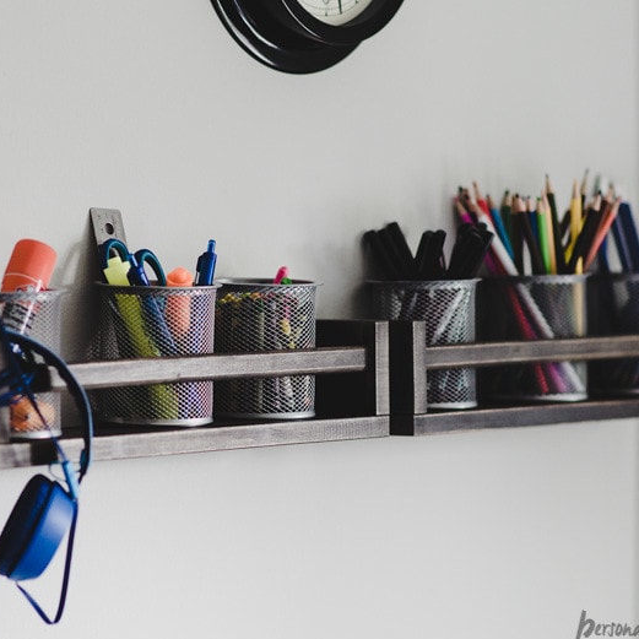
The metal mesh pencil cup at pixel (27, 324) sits 125 cm from the camera.
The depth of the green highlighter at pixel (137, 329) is 132 cm.
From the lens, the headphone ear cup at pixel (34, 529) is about 121 cm away.
